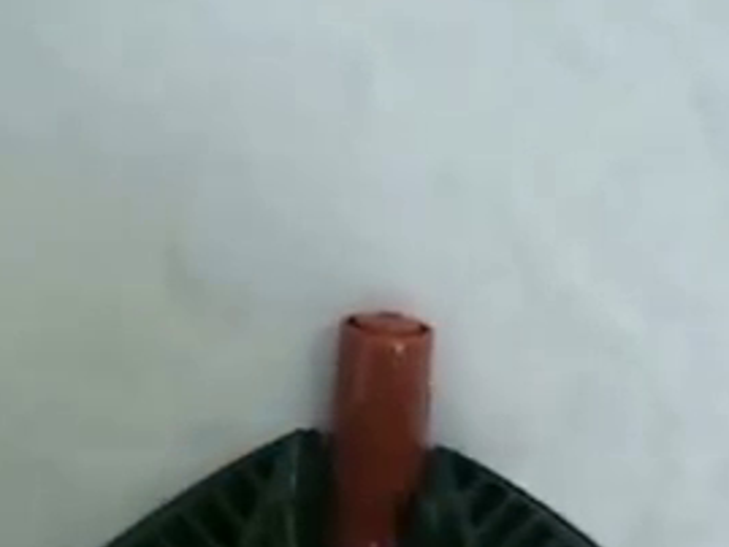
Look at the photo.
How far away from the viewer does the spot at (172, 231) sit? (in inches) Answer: Its depth is about 4.8 inches.
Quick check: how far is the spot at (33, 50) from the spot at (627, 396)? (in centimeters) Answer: They're about 6.7 centimeters apart.
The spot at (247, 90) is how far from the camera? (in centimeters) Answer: Estimated at 11.7 centimeters.
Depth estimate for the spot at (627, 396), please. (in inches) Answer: The spot at (627, 396) sits about 4.8 inches away.
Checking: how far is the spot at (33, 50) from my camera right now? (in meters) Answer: I'd say 0.119 meters.
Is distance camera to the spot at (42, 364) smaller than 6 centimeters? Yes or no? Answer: no
